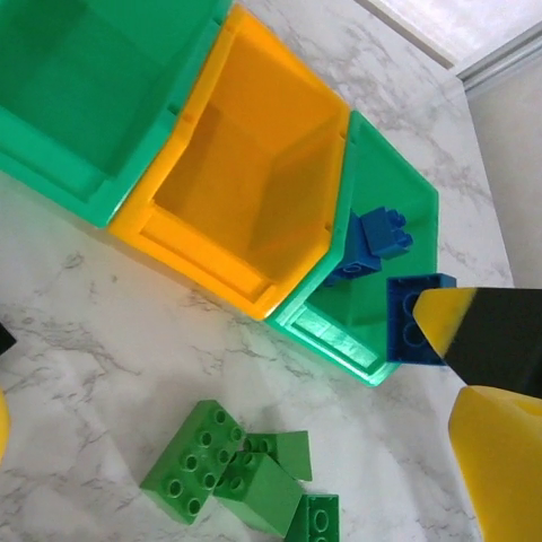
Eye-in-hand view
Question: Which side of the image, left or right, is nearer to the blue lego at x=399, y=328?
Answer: right

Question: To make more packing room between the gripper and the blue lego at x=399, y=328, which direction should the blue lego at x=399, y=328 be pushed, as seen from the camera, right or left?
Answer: right

